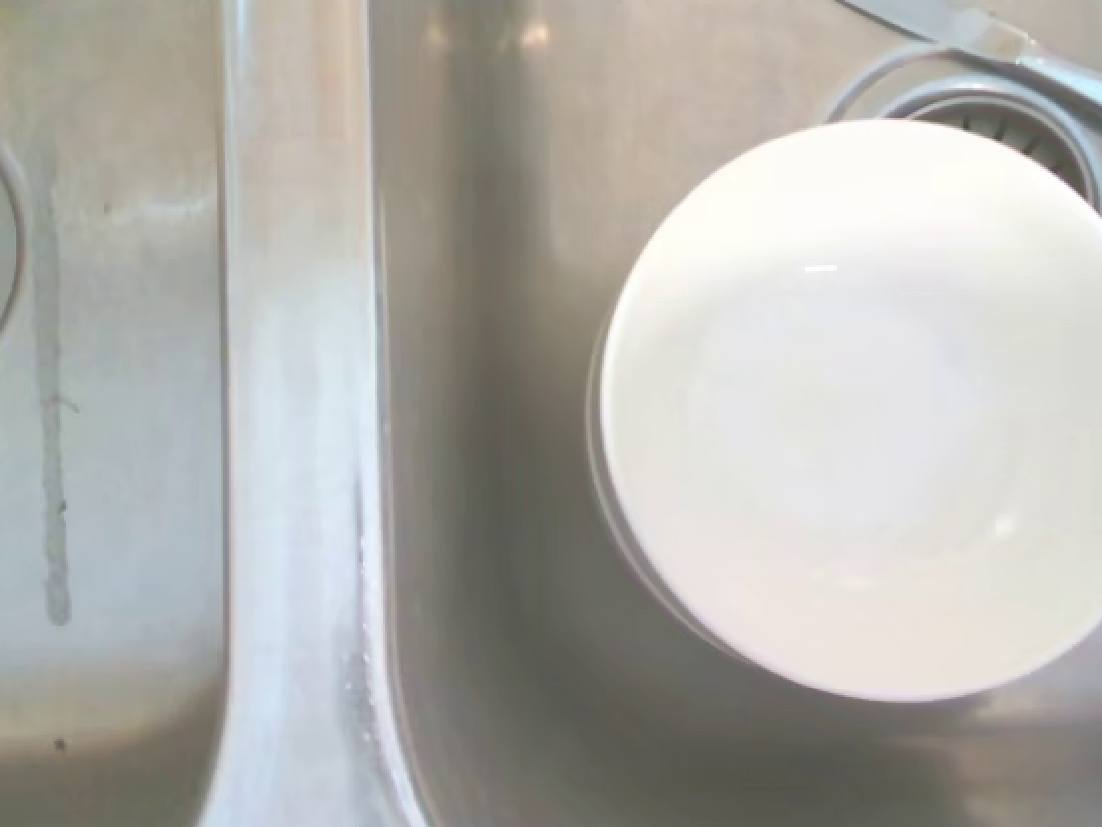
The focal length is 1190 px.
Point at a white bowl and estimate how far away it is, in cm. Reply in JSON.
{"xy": [887, 405], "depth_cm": 34.2}
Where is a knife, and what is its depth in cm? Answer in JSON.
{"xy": [947, 14], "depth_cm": 44.7}
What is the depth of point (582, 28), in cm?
44.8
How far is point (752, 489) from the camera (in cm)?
33.9
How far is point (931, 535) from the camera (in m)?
0.338
